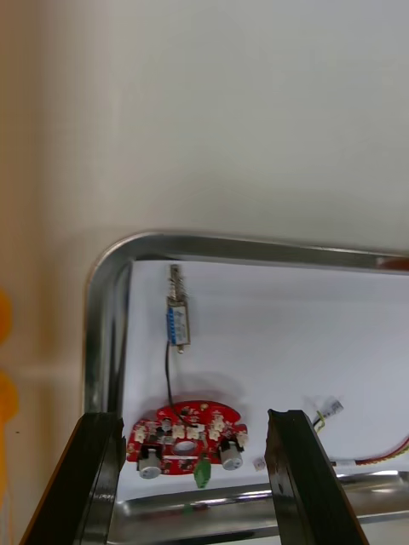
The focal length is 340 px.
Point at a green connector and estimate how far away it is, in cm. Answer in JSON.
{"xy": [202, 473], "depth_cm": 26.6}
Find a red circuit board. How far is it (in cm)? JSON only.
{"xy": [204, 427], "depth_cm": 25.0}
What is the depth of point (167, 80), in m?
0.184
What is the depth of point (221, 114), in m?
0.195
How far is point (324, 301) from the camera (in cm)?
25.1
